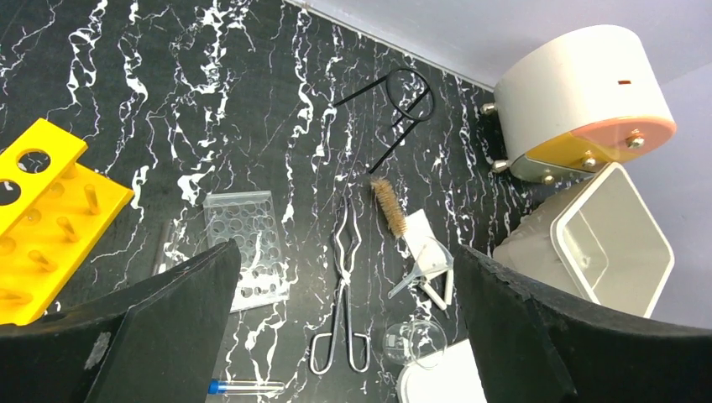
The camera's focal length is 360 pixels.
When the yellow block at (x=55, y=222) is moved to the brush at (x=381, y=186), does it go right or left in the photo?
Answer:
right
With the camera as the reference point, is the yellow block at (x=55, y=222) closer or farther than the brush at (x=381, y=186)?
Answer:
closer
